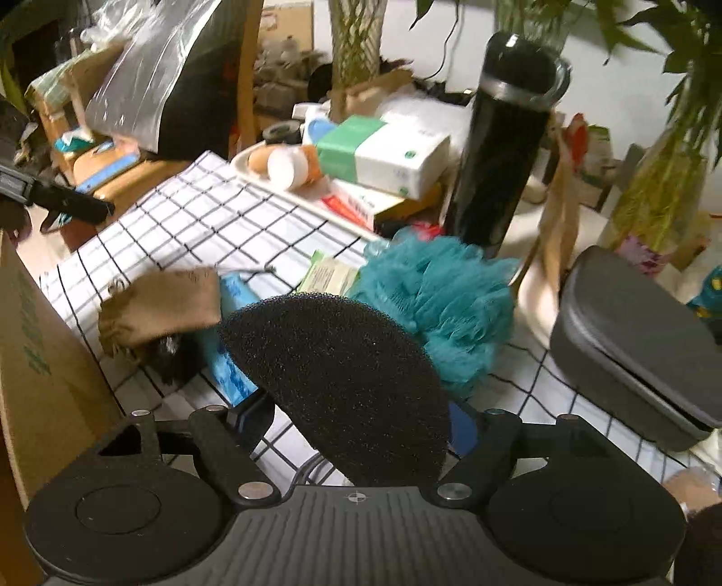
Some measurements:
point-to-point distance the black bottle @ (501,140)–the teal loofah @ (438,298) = 14.1 cm
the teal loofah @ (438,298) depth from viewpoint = 21.1 cm
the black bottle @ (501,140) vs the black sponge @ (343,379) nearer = the black sponge
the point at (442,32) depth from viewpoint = 69.4 cm
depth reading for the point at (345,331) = 11.3 cm
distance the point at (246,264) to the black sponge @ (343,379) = 26.5 cm
